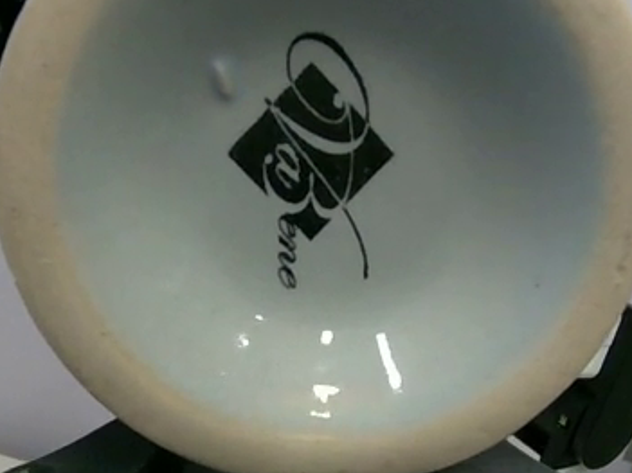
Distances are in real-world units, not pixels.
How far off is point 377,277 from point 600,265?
23mm

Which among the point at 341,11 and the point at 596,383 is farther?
the point at 596,383

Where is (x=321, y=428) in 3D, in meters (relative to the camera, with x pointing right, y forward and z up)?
(0.001, 0.073, -0.020)

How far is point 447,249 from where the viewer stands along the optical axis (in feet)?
0.242

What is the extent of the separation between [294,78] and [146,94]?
1.5cm

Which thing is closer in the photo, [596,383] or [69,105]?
[69,105]

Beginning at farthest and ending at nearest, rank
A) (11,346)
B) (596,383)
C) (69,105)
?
(11,346)
(596,383)
(69,105)

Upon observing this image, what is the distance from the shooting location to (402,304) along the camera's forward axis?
0.075 meters

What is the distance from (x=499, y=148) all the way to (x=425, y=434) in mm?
31

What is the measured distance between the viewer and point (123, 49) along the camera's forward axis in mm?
67

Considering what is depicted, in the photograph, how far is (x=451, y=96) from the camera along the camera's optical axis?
0.070 metres

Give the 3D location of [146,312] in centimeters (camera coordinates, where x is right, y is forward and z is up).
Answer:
(-1.7, 7.2, -0.8)

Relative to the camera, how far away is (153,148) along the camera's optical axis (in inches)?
2.82

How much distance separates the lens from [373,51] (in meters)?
0.070

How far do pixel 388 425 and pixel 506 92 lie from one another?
36 mm

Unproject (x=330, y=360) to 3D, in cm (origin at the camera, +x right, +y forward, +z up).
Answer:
(0.2, 7.6, -1.3)

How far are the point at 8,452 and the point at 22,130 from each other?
0.959 m

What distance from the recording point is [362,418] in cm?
7.4

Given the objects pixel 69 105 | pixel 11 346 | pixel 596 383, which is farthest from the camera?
pixel 11 346

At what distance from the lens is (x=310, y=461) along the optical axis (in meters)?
0.073

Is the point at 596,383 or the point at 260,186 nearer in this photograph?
the point at 260,186

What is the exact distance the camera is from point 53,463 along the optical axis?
0.079 metres
